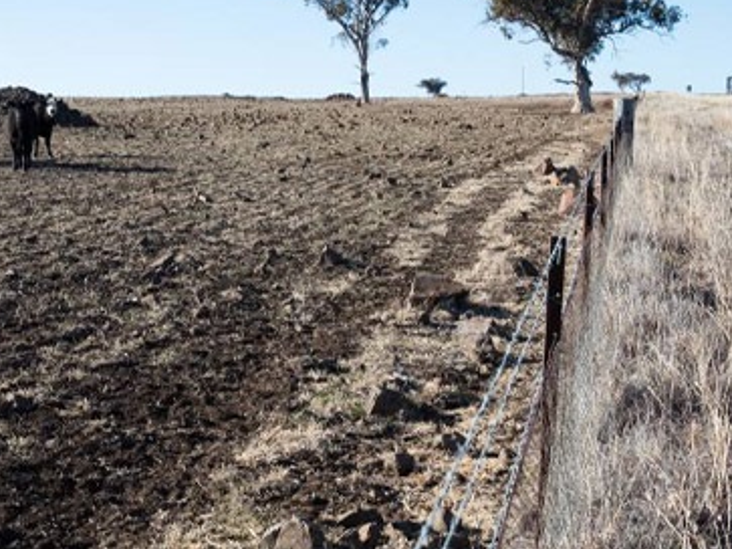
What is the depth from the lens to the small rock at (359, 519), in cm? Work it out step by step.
Edges: (335, 522), (383, 516)
True size across the view ≈ 22.1 cm
Size in pixels = √((383 - 335)² + (522 - 516)²) = 48 px
Focal length ≈ 1160 px
Depth = focal length × true size / size in pixels = 1160 × 22.1 / 48 = 534.1 cm
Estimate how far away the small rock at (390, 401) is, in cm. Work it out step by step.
Edges: (370, 403), (411, 403)
True size across the view ≈ 24.8 cm
Size in pixels = 411 - 370 = 41 px
Depth = focal length × true size / size in pixels = 1160 × 24.8 / 41 = 701.7 cm
